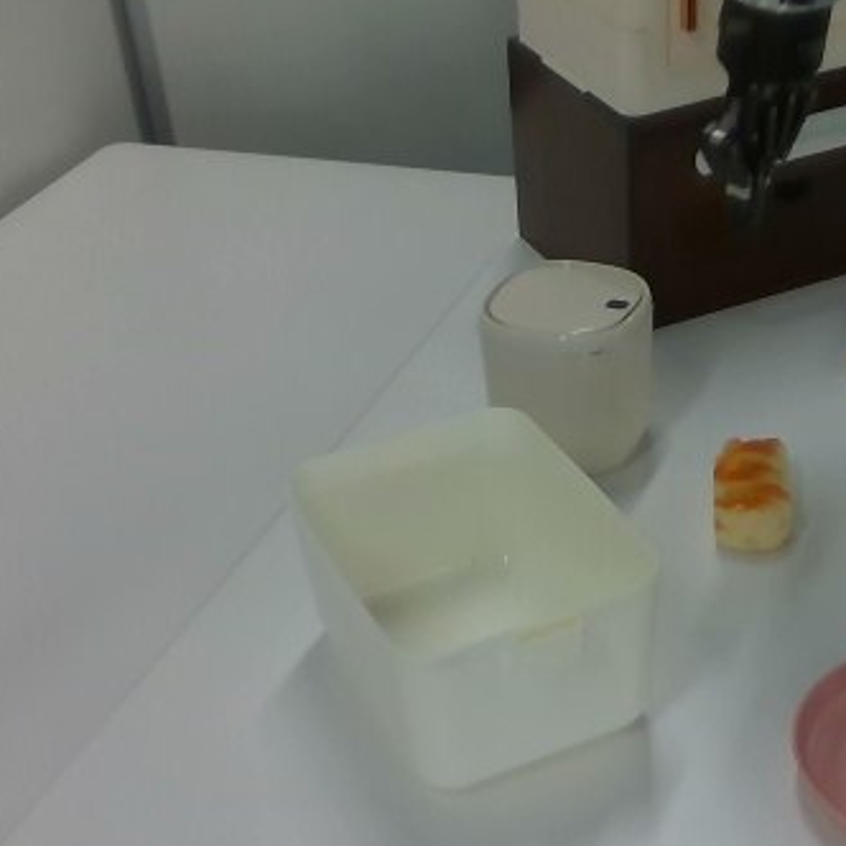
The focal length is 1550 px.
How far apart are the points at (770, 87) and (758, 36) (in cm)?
5.2
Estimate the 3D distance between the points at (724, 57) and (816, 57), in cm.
6.3
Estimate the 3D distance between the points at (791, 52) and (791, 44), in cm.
0.6
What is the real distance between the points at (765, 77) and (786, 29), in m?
0.037
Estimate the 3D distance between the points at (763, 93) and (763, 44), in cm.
4.4
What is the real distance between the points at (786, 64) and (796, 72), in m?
0.011
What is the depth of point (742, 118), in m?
1.098
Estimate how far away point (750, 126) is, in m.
1.107
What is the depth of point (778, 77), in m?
1.072
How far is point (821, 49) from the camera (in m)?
1.076
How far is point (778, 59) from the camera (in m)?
1.063
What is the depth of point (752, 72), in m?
1.074
